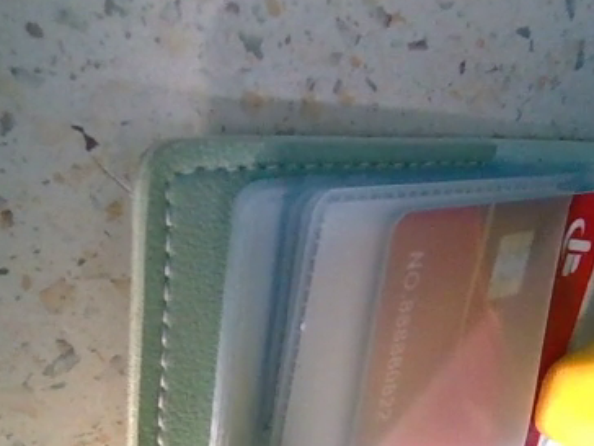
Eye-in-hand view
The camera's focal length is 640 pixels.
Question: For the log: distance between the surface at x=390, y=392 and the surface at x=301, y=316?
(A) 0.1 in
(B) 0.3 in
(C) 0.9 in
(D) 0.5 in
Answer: C

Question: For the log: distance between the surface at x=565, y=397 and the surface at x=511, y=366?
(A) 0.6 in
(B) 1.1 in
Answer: A

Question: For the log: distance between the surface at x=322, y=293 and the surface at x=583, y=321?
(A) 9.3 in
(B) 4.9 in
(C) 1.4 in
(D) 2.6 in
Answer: D

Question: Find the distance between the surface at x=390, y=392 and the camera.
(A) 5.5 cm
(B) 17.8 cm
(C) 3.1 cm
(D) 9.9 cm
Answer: D

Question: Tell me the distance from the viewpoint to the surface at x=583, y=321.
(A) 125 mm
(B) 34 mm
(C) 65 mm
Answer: A

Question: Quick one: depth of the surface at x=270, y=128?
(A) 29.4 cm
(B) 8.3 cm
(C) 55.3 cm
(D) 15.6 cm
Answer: B

